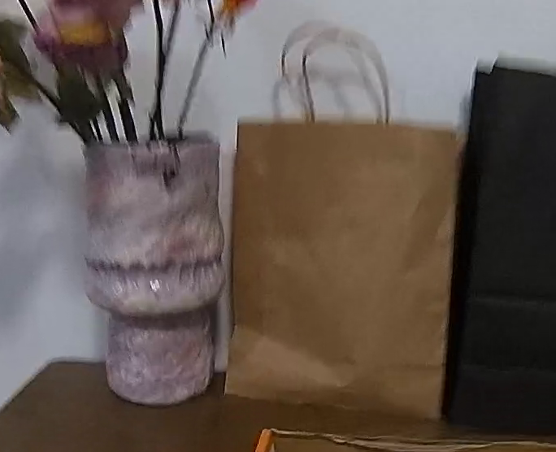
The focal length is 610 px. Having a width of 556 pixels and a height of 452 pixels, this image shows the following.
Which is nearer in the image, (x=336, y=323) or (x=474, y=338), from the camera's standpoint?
(x=474, y=338)

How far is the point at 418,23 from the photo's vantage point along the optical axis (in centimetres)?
55.4

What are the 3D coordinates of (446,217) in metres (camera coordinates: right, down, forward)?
(0.146, -0.009, 0.519)

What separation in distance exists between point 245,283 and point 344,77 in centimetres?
21.8

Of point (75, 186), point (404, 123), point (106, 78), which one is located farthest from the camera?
point (75, 186)

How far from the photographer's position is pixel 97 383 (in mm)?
595

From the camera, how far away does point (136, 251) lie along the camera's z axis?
0.505 metres

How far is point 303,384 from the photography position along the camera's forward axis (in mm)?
549

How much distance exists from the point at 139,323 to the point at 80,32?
26.2cm

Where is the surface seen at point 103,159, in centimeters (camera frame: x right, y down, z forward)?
(-14.8, -5.9, 49.9)

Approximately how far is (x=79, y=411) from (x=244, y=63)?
364 mm

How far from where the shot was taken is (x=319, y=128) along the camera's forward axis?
1.792ft

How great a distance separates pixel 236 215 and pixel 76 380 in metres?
0.240

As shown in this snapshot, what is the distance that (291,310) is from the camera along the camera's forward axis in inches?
22.03

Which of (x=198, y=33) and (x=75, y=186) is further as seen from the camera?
(x=75, y=186)

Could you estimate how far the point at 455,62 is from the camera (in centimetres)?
55.5

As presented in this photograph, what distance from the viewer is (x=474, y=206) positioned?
48.9 centimetres

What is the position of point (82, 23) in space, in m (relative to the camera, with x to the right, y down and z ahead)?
(-0.139, -0.144, 0.395)

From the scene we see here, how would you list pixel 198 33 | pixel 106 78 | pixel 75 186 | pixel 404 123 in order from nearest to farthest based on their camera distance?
pixel 106 78 < pixel 404 123 < pixel 198 33 < pixel 75 186

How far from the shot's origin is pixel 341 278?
54.1cm

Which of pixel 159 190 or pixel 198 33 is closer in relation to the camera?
pixel 159 190

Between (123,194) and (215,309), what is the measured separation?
16.9cm

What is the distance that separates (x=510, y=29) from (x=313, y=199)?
0.831 feet
